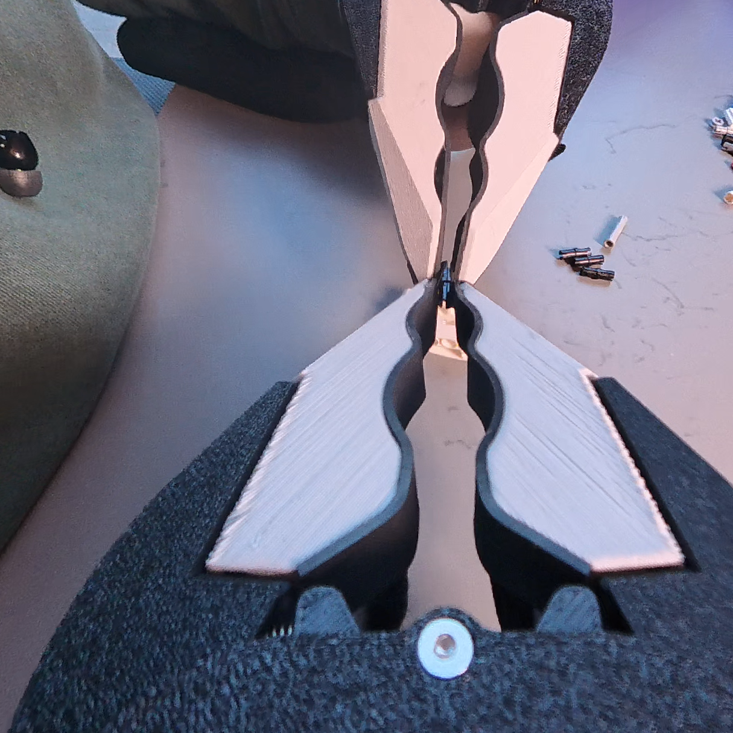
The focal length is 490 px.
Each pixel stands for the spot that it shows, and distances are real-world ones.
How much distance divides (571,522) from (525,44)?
0.155 m

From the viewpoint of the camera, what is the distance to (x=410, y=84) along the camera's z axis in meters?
0.149

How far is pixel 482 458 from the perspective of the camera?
79mm

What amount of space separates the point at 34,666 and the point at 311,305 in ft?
0.485

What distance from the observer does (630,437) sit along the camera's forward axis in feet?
0.253

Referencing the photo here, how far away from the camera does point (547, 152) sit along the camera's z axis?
0.487 ft

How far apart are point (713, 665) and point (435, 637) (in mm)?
31

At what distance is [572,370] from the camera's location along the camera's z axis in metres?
0.093

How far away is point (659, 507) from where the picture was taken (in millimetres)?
66

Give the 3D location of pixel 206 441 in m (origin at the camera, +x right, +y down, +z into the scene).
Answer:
(-0.057, 0.028, 0.199)

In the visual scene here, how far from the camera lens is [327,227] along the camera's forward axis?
0.823 ft

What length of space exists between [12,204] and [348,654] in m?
0.195

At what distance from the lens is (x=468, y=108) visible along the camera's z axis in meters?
0.201

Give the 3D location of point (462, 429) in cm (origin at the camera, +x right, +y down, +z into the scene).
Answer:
(4.0, 2.5, 19.2)

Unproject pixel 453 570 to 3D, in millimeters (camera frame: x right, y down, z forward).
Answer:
(31, 69, 168)

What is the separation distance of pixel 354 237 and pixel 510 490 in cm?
19.5

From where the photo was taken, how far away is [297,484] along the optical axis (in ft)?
0.259
